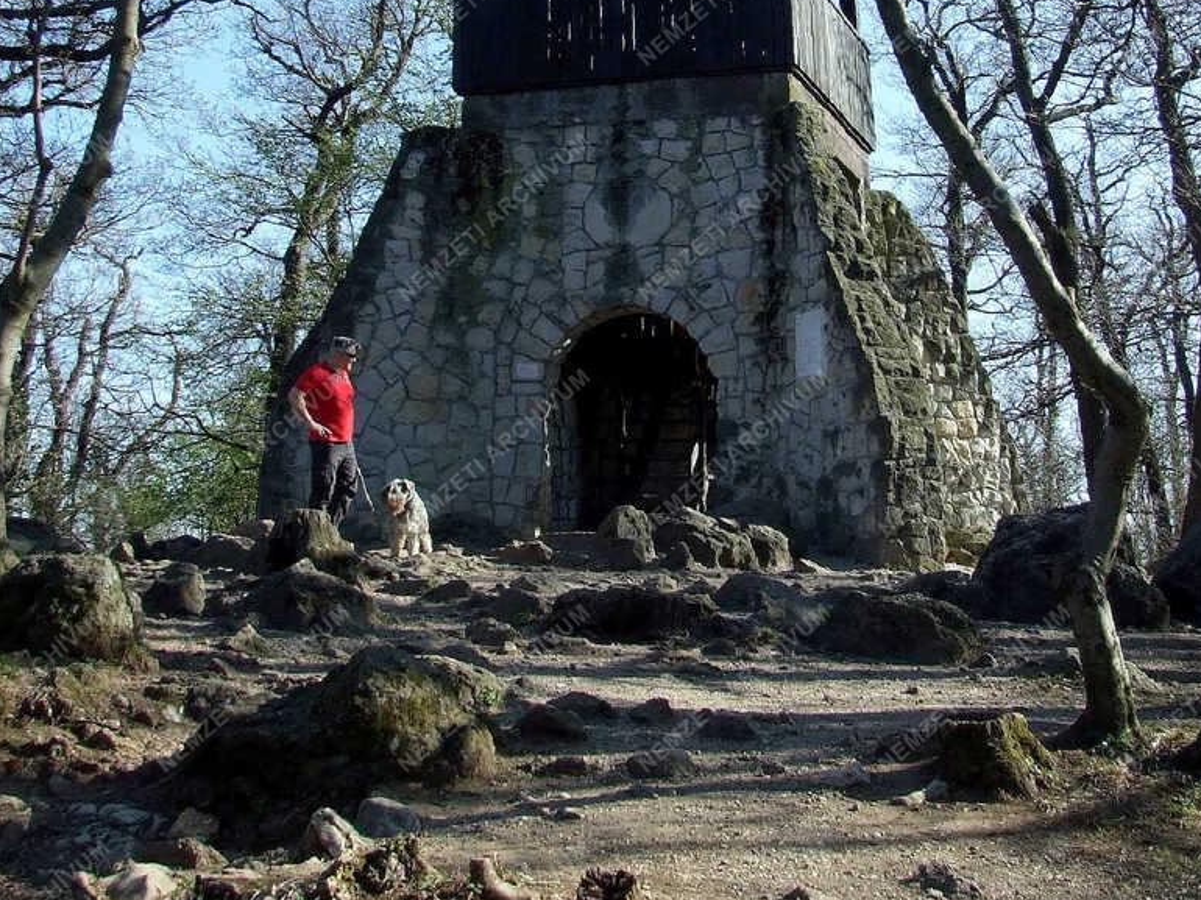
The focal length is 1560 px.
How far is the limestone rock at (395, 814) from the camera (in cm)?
426.6
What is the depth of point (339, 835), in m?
3.926
